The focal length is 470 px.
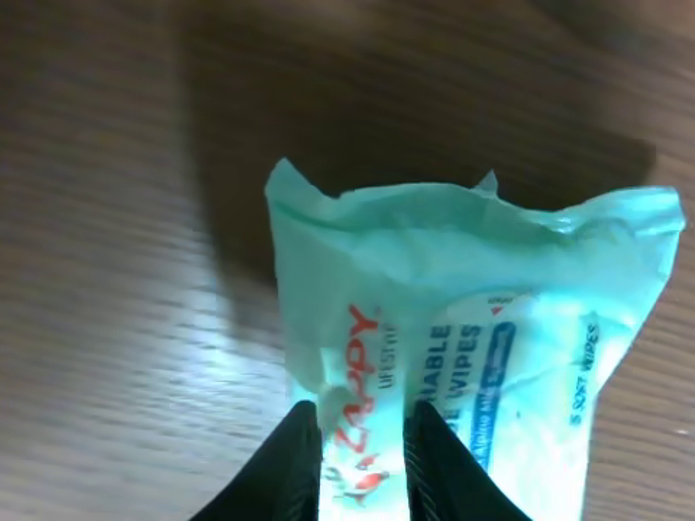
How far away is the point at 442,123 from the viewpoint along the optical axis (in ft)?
0.33

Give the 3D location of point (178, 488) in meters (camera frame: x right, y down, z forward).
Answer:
(-0.046, 0.062, 0.128)

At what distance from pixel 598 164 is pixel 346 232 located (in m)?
0.06

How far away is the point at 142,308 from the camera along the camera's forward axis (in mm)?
112

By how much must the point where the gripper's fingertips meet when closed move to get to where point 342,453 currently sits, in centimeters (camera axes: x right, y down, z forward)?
(-0.2, 0.6, 0.1)

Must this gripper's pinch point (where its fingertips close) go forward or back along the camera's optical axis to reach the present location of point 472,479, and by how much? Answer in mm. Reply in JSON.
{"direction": "back", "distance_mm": 32}

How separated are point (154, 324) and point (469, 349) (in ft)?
0.24

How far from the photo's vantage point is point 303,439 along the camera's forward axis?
3.18 inches

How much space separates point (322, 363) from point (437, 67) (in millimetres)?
65

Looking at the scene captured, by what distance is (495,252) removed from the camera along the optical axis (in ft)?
0.28

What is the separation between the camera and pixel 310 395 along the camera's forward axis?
0.10 m

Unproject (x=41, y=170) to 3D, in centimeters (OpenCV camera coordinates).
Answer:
(-6.6, -2.0, 10.2)

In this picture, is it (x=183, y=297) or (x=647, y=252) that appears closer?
(x=647, y=252)

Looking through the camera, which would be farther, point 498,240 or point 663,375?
point 663,375

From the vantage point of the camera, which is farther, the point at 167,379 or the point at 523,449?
the point at 167,379

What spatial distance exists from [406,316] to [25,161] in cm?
8.7

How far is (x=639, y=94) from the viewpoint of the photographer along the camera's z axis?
9.9cm

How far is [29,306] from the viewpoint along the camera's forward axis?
112 mm

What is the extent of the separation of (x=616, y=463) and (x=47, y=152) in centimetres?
16.3

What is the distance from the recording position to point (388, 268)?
8.5cm

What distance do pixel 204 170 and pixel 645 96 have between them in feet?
0.32

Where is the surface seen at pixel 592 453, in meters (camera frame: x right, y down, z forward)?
(0.068, 0.053, 0.127)

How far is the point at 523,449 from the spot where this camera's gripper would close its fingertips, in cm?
3.6

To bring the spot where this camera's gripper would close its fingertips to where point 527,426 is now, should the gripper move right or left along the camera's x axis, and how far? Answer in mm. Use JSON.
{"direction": "right", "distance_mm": 36}

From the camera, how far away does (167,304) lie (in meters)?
0.11
